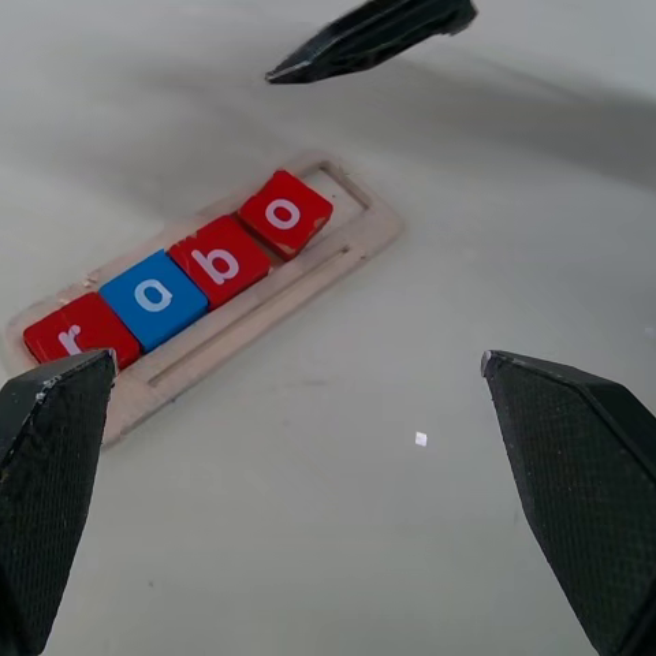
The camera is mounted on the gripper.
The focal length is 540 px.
the blue block at 156,299 width, estimated (cm):
2.9
distance camera to the blue block at 156,299 (cm):
19.4
the red block at 219,256 depth (cm):
20.4
